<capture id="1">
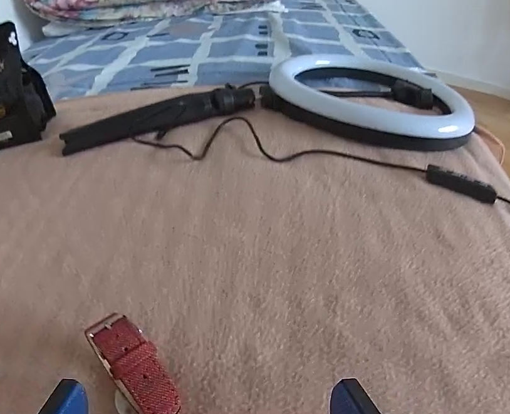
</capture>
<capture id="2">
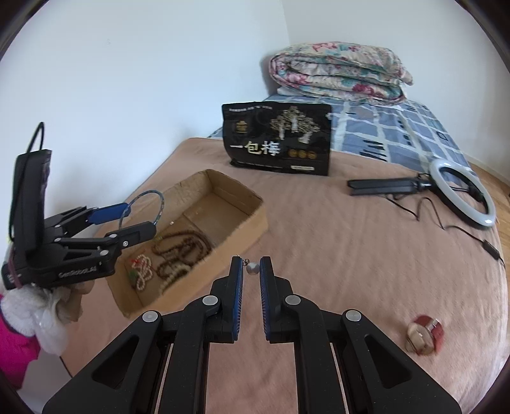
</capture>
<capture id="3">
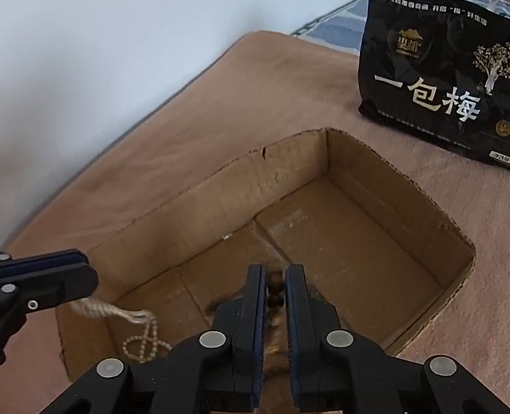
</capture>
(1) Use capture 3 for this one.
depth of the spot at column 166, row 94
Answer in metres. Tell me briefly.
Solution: Looks like 0.436 m.
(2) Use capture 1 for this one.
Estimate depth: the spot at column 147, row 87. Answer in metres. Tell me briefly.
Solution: 0.529 m from the camera.
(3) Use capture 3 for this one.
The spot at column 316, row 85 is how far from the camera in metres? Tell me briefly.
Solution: Maybe 0.399 m.
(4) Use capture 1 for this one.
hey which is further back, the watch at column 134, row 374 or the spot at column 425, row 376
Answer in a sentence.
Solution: The spot at column 425, row 376 is the farther one.
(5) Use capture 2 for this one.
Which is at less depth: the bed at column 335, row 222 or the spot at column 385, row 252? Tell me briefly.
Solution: Closer: the spot at column 385, row 252
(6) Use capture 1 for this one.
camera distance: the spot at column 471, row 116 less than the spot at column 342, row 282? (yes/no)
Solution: no
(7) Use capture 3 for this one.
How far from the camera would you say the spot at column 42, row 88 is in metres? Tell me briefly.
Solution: Roughly 0.303 m.
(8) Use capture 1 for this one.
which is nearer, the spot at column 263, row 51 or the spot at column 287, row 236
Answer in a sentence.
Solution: That would be the spot at column 287, row 236.
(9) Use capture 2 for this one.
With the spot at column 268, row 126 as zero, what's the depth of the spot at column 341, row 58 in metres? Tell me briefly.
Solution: Close to 0.251 m.
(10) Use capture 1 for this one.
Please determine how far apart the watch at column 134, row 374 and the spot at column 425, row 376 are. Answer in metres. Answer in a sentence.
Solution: I'd say 0.150 m.
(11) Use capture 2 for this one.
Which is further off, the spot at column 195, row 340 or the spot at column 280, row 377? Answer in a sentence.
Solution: The more distant is the spot at column 280, row 377.
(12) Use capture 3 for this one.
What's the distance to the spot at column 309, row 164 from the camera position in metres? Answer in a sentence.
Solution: I'd say 0.287 m.
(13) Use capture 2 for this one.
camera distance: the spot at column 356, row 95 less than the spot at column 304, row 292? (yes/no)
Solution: no
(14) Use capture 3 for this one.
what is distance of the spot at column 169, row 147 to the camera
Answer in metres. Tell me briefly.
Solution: Maybe 0.376 m.
